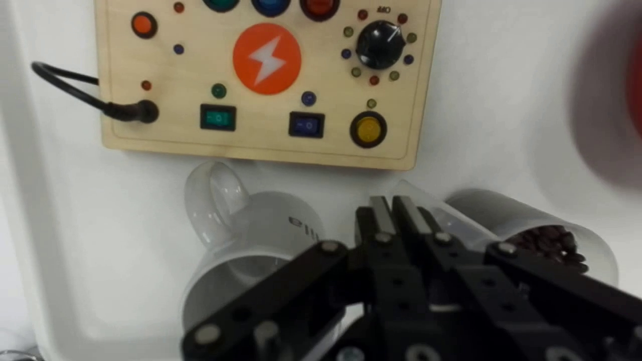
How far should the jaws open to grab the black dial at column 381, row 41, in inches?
1.0
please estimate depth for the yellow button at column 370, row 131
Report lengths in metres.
0.227
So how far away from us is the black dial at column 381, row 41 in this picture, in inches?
7.8
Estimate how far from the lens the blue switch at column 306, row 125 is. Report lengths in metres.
0.223
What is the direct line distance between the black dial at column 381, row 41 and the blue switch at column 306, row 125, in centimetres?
6.4
